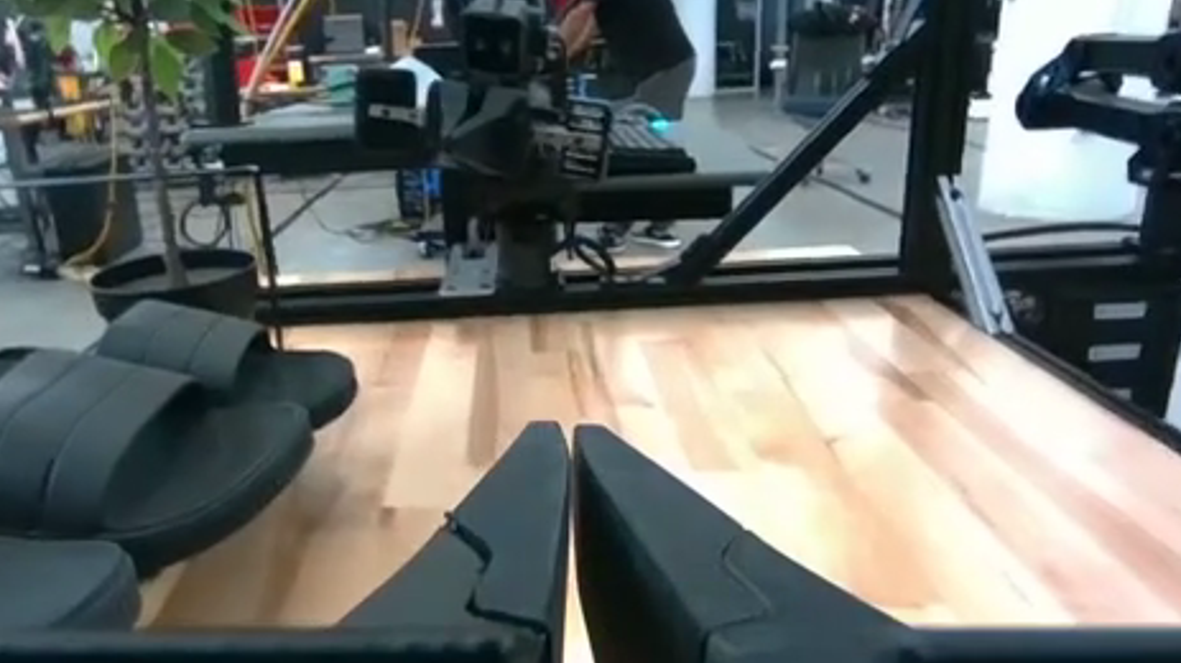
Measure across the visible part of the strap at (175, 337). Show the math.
True span ≈ 7.5 cm
Opposite edges: (116, 318), (240, 359)
Span in pixels = √((240 − 116)² + (359 − 318)²) = 131 px
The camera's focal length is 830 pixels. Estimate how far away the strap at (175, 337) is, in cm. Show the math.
Depth = focal length × true span ÷ span in pixels = 830 × 7.5 ÷ 131 = 47.5 cm
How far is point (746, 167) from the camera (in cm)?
108.7
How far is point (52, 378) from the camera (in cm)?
37.8
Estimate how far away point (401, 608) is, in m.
0.06
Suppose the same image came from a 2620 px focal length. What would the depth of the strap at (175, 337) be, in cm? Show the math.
Depth = focal length × true span ÷ span in pixels = 2620 × 7.5 ÷ 131 = 150.0 cm
